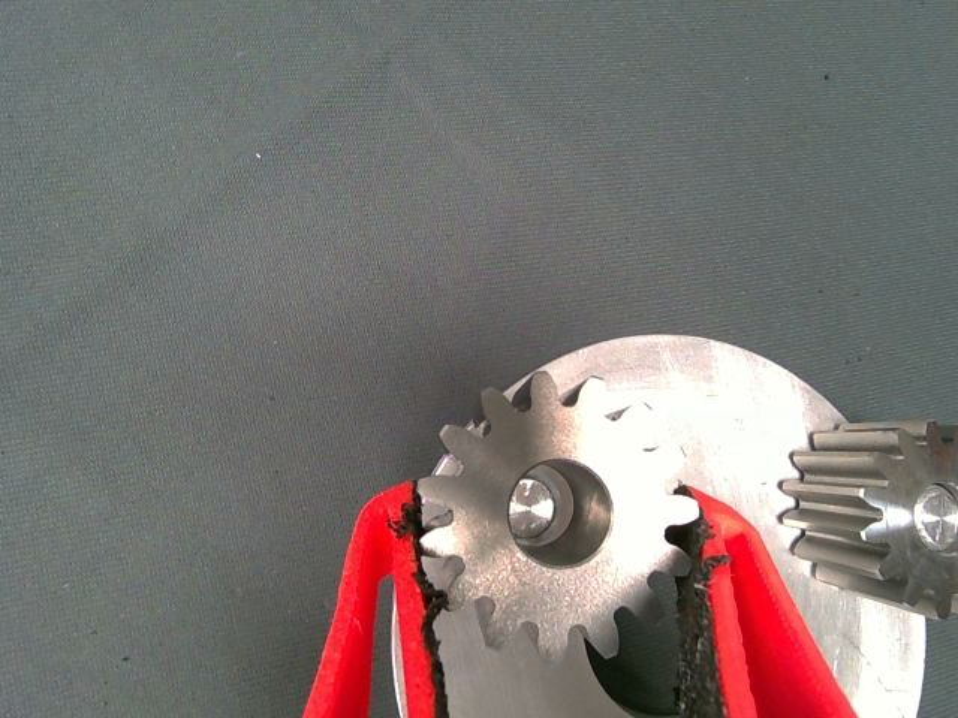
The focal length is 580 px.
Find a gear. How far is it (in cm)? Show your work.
Position in the image: (554, 561)
Edge pixels: (455, 426), (654, 601)
Apparent span = sqrt((654 - 455)^2 + (601 - 426)^2) = 265 px
Actual span: about 3.8 cm
Distance from the camera = focal length * actual span / apparent span = 580 * 3.8 / 265 = 8.3 cm
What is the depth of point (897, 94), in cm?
18.0
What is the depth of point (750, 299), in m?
0.160
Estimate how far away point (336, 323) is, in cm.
13.7
